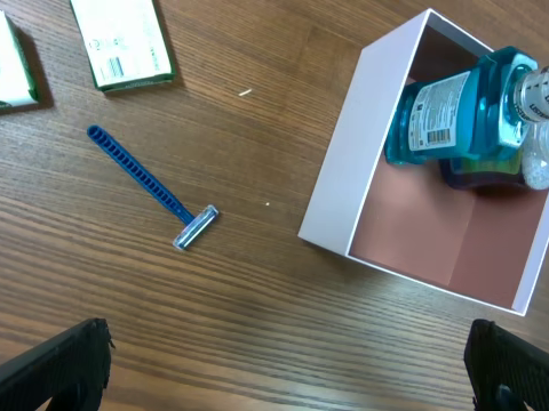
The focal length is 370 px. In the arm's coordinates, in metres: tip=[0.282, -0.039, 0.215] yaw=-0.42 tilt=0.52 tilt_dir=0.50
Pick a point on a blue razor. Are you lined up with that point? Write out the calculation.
Blue razor: pixel (196, 223)
Spot straight below the gripper: (200, 234)
Gap right in the image ~ -0.004 m
Gap up in the image ~ 0.009 m
Image right, in the arm's axes = (cos(yaw), sin(yaw)) = (cos(-0.42), sin(-0.42)) = (0.913, -0.408)
Image up, in the arm's axes = (-sin(yaw), cos(yaw)) = (0.408, 0.913)
Move = gap right * image right + gap up * image up = -0.004 * (0.913, -0.408) + 0.009 * (0.408, 0.913) = (0.000, 0.010) m
Goal = tip + move = (0.282, -0.039) + (0.000, 0.010) = (0.282, -0.029) m
Length of the move = sqrt(0.000**2 + 0.010**2) = 0.010 m
Lined up (within 0.02 m)? 0.010 < 0.02, so yes
